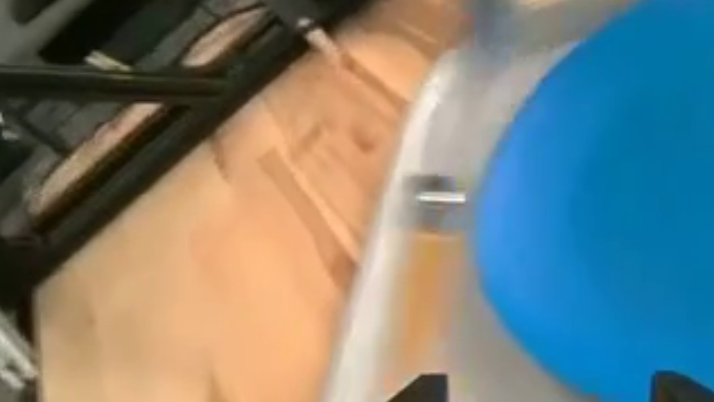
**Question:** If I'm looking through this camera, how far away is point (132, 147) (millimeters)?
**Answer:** 659

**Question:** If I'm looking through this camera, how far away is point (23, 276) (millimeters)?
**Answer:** 631

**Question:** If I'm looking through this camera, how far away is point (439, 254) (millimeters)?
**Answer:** 373

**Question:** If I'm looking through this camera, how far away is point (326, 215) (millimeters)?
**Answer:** 459

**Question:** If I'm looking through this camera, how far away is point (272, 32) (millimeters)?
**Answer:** 629

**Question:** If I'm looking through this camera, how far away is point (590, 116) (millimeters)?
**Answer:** 357

